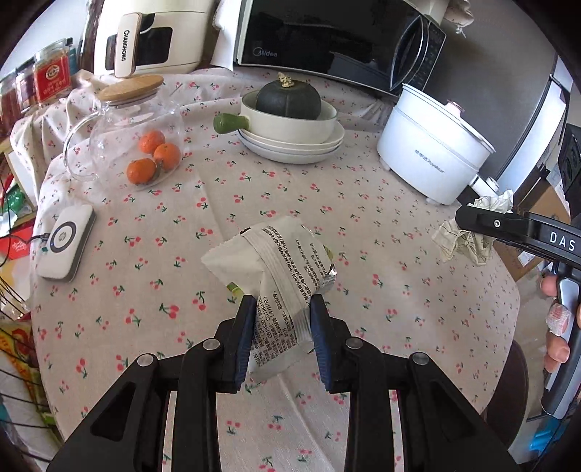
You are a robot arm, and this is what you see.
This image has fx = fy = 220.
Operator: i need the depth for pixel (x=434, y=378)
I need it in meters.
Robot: Somewhere near 0.05 meters.
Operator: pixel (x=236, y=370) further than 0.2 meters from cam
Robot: no
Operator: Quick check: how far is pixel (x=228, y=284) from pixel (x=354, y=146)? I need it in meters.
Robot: About 0.41 meters apart.
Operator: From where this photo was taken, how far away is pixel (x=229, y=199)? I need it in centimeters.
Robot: Roughly 25 centimeters from the viewpoint.
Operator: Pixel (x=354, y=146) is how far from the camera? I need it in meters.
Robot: Its depth is about 0.41 meters.
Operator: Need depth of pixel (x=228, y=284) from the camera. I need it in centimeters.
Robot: Approximately 13 centimeters.
